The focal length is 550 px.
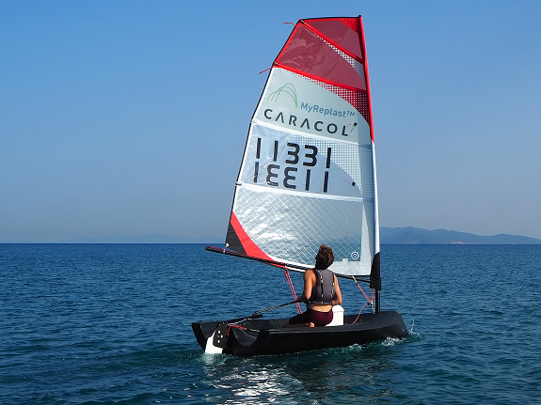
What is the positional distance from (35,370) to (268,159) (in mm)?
7095

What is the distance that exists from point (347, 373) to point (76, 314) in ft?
44.6

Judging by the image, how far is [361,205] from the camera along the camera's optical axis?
1409 cm

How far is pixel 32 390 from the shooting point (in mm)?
10538

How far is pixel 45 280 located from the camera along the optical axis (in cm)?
4023

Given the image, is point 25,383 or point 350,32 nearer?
point 25,383

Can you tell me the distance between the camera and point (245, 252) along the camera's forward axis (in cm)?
1359

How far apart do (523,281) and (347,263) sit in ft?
95.2

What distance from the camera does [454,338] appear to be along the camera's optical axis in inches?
624

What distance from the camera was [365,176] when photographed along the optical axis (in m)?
13.9

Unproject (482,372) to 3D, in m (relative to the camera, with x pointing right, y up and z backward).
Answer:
(4.65, -3.74, -11.78)

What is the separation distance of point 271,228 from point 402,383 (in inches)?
196

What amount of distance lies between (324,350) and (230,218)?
12.9 ft

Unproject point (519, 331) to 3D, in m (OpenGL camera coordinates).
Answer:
(7.89, -4.08, -16.92)

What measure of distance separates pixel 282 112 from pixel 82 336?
29.3 ft

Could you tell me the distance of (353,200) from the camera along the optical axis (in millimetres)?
14051

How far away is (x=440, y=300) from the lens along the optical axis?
86.0 feet

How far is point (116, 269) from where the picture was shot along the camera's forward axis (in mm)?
57657

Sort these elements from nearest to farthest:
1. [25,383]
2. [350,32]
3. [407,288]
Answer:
[25,383], [350,32], [407,288]

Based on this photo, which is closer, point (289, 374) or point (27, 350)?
point (289, 374)

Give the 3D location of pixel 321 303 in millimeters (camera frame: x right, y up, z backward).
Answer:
(1168, -2327, -12472)

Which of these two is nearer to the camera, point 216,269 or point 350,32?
point 350,32

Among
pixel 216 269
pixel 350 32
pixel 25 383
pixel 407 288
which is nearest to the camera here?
pixel 25 383
